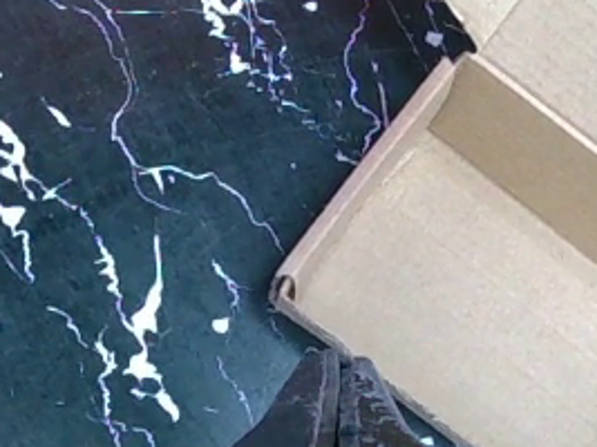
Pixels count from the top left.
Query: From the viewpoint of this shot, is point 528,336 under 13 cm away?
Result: no
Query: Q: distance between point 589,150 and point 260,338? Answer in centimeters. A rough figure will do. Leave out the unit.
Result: 13
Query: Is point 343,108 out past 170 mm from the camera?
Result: yes
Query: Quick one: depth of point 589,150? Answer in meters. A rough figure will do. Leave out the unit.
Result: 0.28
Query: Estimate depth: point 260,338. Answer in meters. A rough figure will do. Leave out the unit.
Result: 0.31
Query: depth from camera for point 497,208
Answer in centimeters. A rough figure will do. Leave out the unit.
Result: 32
